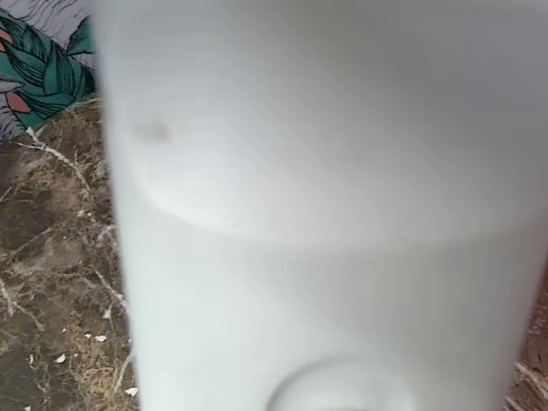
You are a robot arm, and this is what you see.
How far is pixel [6, 34] from where the picture was taken (centimeters)? Answer: 58.8
How far is pixel [9, 293] from where the picture was taken (centimeters)? Answer: 42.1
How far is pixel [148, 395] from where the picture was taken (centimeters)? Answer: 5.7
How far is pixel [36, 131] from where the picture was taken (centimeters)? Answer: 58.3
How far is pixel [43, 209] from where the picture was taken (centimeters)? Answer: 48.4
How far is pixel [17, 140] from where the picture was taken (centimeters)? Answer: 57.9
Tell me the distance from the viewpoint to pixel [115, 390]. (Unit: centimeters) Answer: 33.5
